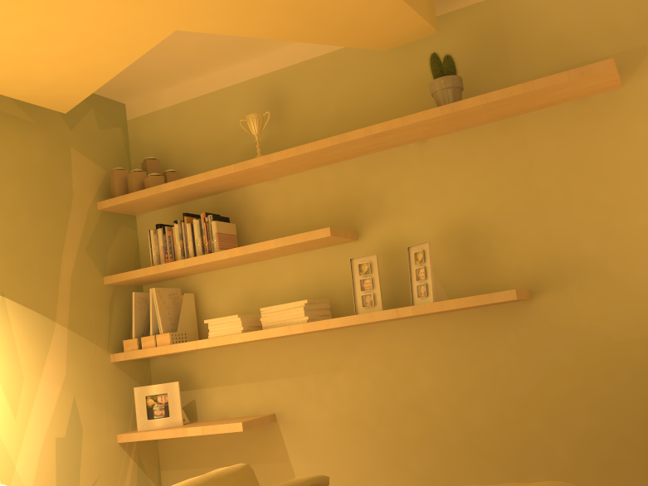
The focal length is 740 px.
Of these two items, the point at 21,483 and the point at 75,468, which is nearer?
the point at 21,483

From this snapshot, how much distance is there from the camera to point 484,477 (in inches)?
125

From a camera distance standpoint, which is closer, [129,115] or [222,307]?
[222,307]

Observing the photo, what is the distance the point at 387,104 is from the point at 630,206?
1190 mm

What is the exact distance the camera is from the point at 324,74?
3667 millimetres

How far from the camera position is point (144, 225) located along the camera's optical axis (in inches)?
162

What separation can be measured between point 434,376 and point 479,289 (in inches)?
17.4

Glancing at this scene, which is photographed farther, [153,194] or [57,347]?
[153,194]

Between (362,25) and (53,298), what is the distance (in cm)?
192

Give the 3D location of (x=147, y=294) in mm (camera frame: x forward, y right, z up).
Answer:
(3889, -932, -269)

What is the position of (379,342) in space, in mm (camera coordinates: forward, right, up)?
(3439, 259, -461)

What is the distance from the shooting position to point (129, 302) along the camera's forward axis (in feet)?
13.0

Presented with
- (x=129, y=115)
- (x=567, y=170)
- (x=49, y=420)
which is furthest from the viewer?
(x=129, y=115)

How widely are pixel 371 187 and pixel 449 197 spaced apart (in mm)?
390

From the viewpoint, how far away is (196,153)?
399 centimetres

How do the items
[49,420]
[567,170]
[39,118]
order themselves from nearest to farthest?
[567,170], [49,420], [39,118]

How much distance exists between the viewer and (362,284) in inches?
131

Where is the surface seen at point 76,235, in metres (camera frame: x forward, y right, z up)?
(3.72, -1.25, 0.04)

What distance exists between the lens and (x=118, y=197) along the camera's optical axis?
383cm

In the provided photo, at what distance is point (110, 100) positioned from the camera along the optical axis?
4.14m

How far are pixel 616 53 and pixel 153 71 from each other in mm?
2265

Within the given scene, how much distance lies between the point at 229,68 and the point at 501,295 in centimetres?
196

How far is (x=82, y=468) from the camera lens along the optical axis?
3482mm
